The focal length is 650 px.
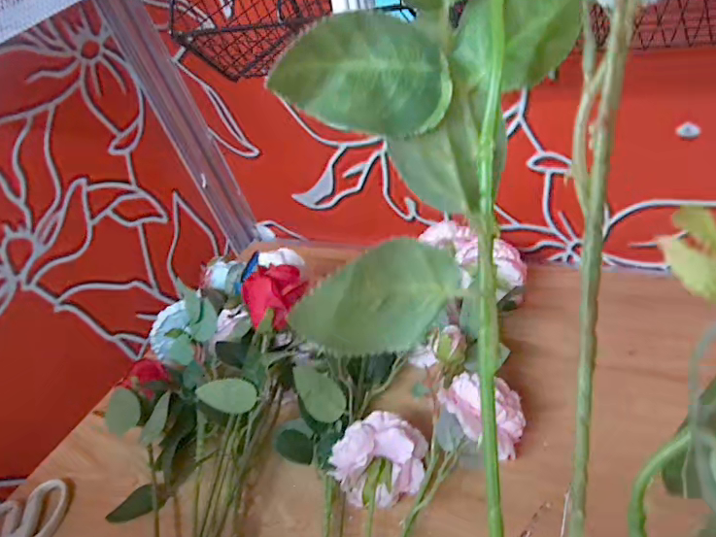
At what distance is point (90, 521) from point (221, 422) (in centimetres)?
15.4

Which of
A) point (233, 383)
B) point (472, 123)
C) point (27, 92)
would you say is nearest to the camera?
point (472, 123)

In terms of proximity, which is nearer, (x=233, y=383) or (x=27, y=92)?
(x=233, y=383)

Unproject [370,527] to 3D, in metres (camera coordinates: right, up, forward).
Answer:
(0.014, -0.191, 0.520)

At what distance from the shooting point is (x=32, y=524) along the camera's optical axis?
673 mm

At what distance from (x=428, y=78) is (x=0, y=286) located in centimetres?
71.5

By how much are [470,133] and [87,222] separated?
74.5cm

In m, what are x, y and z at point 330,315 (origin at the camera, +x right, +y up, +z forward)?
(-0.006, -0.012, 0.180)

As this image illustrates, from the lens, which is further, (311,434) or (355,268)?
(311,434)

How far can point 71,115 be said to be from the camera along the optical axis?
81.6 cm

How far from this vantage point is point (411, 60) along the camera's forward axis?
0.169m

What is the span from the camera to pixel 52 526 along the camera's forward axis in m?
0.667

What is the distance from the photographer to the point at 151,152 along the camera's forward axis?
2.934 ft

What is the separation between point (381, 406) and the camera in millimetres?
624

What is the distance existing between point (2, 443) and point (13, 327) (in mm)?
116

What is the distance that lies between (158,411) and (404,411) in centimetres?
24.4

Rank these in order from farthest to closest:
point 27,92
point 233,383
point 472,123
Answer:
point 27,92
point 233,383
point 472,123

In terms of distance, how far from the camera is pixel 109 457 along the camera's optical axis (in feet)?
2.367

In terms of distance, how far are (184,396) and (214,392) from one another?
0.124 metres

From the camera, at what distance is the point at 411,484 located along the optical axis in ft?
1.722

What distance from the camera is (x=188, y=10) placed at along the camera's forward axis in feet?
2.558

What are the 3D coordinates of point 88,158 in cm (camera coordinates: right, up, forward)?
(-30.0, 11.8, 83.4)
